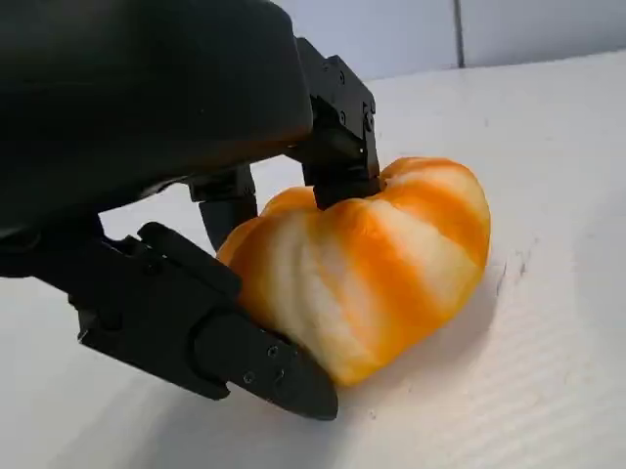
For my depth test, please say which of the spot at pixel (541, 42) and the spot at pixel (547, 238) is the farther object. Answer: spot at pixel (541, 42)
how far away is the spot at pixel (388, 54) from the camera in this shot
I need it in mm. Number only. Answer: 468
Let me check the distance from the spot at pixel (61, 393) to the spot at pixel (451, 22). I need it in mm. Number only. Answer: 470
